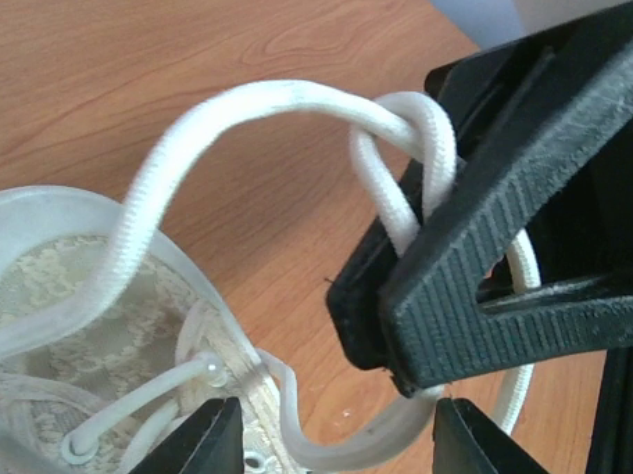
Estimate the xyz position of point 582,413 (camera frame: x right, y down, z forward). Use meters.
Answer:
(0.161, 0.107, 0.321)

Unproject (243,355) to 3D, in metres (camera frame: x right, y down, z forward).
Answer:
(-0.024, 0.040, 0.183)

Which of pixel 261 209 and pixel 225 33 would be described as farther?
pixel 225 33

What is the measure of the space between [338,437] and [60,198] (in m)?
0.146

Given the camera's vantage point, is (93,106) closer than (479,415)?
No

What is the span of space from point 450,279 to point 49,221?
0.137m

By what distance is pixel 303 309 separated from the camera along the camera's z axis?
0.868 ft

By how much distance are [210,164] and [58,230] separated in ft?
0.419

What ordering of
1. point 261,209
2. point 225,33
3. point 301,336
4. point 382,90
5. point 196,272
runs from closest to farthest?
point 196,272
point 301,336
point 261,209
point 225,33
point 382,90

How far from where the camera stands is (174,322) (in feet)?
0.614

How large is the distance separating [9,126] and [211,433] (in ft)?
0.714

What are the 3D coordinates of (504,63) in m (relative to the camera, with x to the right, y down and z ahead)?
(0.040, -0.037, 0.114)

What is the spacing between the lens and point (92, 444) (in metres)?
0.139

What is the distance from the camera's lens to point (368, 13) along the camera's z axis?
0.496 metres

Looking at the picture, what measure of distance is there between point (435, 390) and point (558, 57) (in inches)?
2.57

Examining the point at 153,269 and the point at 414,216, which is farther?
the point at 153,269

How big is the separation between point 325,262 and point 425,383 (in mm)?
211

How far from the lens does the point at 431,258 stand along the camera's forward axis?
3.11 inches

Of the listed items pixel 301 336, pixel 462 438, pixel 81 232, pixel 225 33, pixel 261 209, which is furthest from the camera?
pixel 225 33

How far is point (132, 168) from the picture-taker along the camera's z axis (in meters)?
0.263

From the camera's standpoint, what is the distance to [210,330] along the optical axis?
0.181 metres

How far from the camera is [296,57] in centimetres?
39.2

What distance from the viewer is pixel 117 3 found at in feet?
1.076
